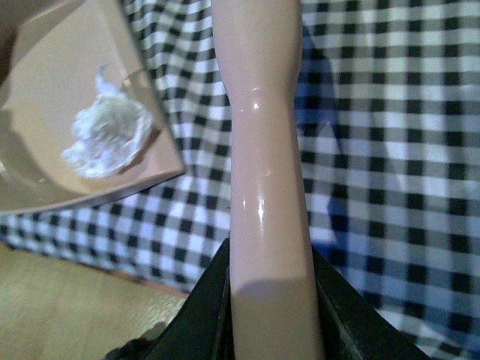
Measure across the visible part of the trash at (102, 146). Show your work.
Actual size ~ 6.9 cm
Opposite edges: (87, 178), (128, 96)
Size in pixels = sqrt((128 - 87)**2 + (178 - 96)**2) = 92 px
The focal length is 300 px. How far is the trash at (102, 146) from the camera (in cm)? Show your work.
Distance = focal length * actual size / size in pixels = 300 * 6.9 / 92 = 22.5 cm
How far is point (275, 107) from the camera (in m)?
0.098
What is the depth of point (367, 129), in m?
0.193
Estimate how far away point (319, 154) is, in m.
0.194
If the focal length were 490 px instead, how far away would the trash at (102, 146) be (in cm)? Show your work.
Distance = focal length * actual size / size in pixels = 490 * 6.9 / 92 = 36.8 cm
